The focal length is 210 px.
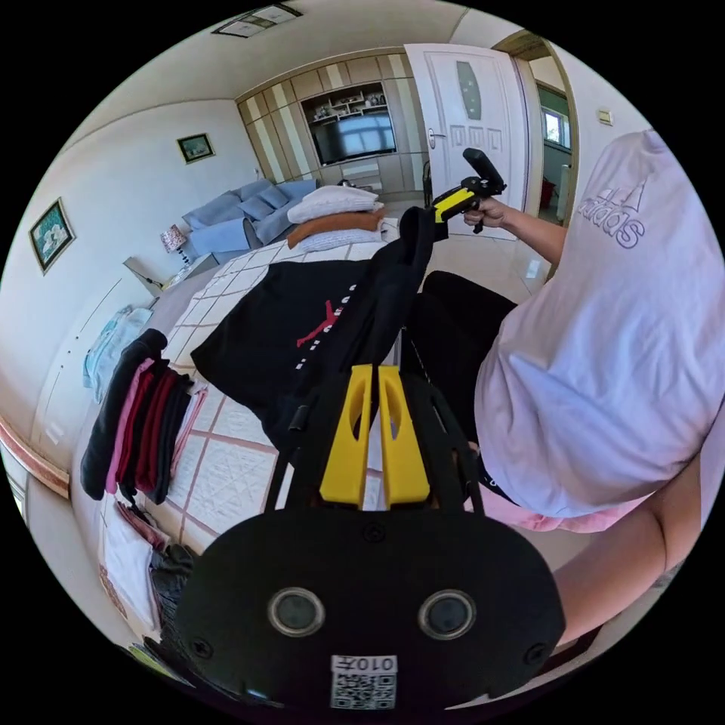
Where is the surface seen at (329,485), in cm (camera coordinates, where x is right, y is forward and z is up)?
(-1.2, 6.3, -3.9)

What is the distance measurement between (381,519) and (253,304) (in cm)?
69.1

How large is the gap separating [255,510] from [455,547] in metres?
0.361

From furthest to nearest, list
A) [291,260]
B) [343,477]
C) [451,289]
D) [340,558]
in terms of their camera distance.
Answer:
[291,260] > [451,289] > [343,477] > [340,558]

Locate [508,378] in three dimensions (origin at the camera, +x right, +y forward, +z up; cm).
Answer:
(20.8, 26.9, -1.4)

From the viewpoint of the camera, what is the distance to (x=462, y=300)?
1.656 feet

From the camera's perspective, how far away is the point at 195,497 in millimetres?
297

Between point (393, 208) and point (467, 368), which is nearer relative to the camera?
point (467, 368)

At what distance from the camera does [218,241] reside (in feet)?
5.235

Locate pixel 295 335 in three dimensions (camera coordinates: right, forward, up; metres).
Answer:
(-0.164, 0.469, 0.077)

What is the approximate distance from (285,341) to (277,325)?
77 millimetres

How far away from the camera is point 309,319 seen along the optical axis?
49.1 cm

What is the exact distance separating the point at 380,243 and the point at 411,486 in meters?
0.772

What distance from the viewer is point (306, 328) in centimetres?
47.5

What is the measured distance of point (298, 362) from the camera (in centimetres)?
41.7

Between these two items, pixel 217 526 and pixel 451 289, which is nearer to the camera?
pixel 217 526

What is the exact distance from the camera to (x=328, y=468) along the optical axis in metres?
0.068

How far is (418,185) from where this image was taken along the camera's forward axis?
101.76 inches

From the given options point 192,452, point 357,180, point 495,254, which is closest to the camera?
point 192,452

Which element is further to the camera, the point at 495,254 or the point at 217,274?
the point at 495,254

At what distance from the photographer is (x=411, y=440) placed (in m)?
0.078

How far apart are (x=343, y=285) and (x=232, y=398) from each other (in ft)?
1.290

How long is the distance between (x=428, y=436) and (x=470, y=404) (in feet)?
1.112
